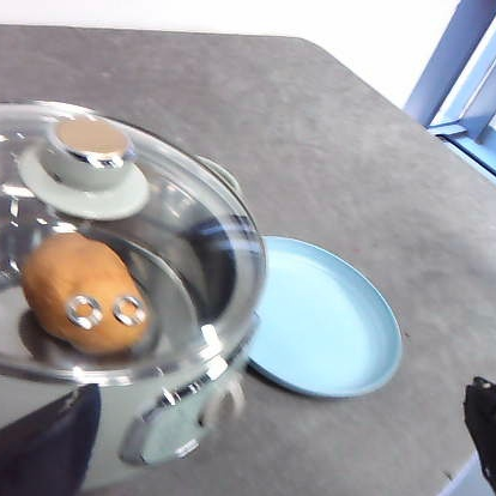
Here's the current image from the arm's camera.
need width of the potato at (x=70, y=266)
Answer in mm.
68 mm

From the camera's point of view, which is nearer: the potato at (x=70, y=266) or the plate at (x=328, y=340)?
the potato

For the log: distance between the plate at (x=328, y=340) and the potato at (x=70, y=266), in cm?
26.6 cm

